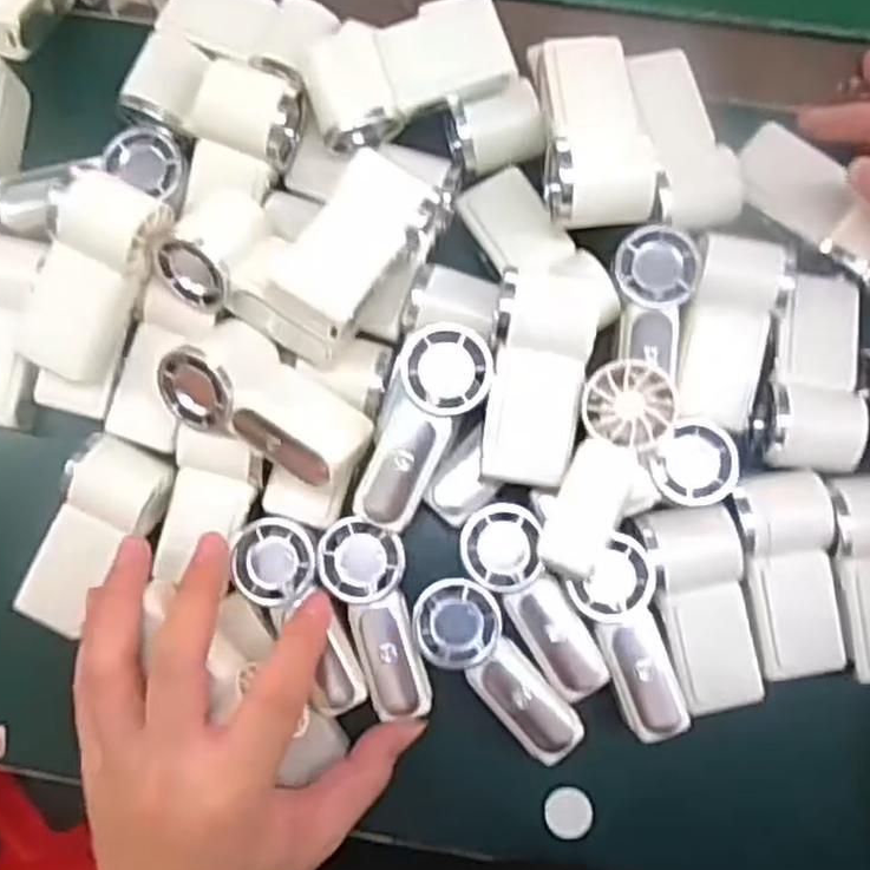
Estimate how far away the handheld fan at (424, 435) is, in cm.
39.0
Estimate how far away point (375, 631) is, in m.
0.390
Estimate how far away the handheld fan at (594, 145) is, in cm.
40.5
